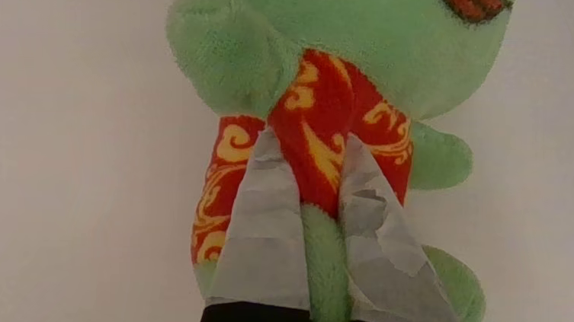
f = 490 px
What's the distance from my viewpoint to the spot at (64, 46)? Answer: 26.6 cm or so.
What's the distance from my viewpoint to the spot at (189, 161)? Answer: 23.2 cm or so.
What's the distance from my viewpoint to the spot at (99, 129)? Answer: 23.9 cm or so.
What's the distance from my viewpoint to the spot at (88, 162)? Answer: 23.0 cm or so.
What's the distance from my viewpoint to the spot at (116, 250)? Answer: 21.0 cm or so.
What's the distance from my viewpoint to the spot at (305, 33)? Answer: 13.5 cm or so.
